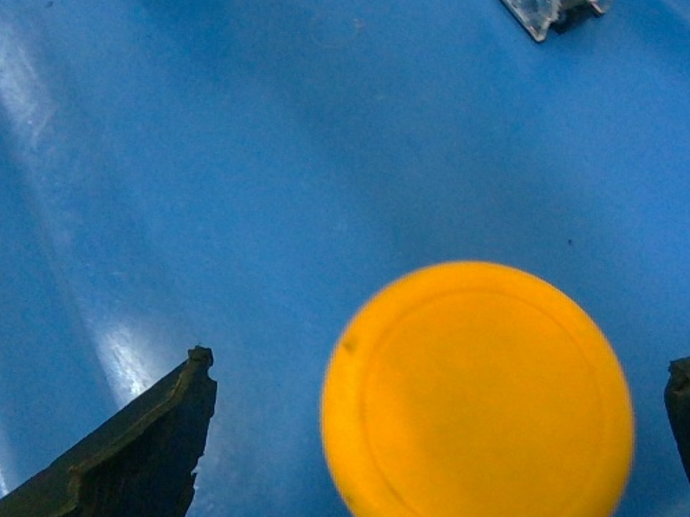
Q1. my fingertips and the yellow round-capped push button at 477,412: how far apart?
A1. Estimated at 1.4 inches.

